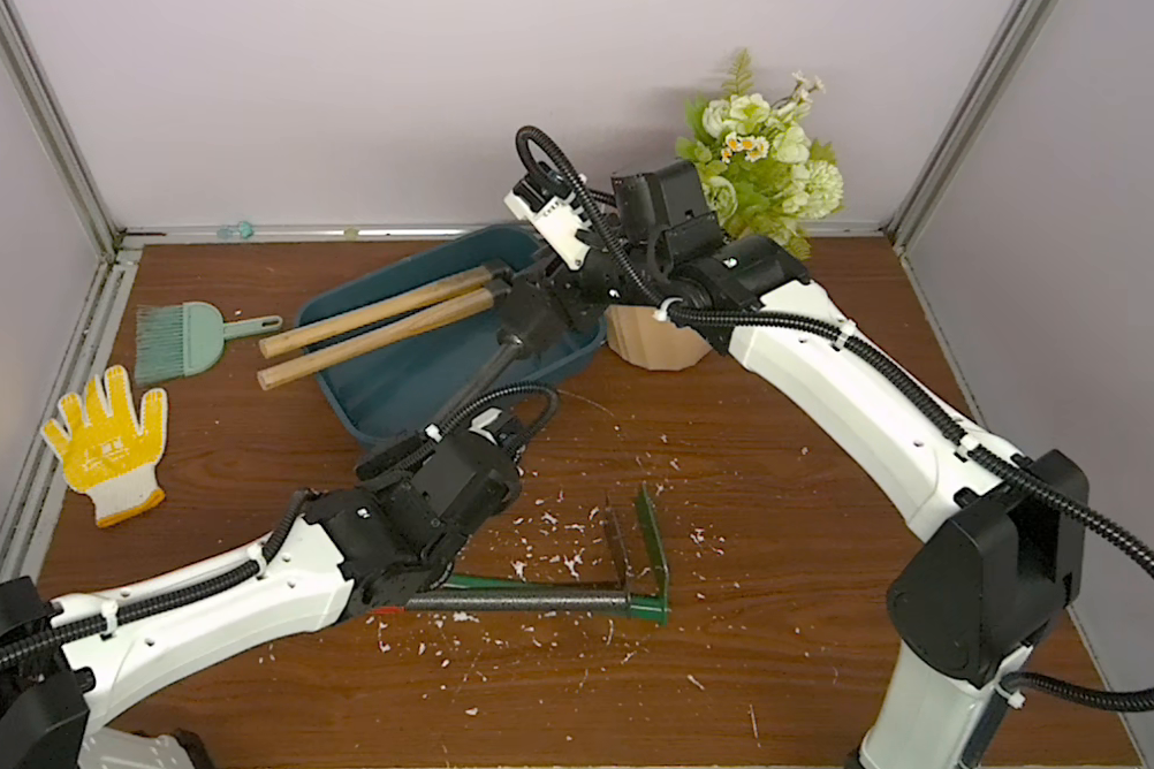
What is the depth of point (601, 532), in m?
0.937
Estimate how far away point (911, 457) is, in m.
0.493
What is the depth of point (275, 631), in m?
0.532
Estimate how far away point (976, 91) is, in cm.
105.2
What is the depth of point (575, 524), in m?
0.943
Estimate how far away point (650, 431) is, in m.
1.021
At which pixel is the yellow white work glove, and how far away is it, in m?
(112, 456), 1.001 m
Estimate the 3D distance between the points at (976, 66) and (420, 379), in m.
0.802
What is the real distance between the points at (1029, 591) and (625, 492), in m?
0.499
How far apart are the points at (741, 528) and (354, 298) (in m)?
0.536
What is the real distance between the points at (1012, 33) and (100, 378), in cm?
119.4
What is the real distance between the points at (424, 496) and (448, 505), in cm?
2.3
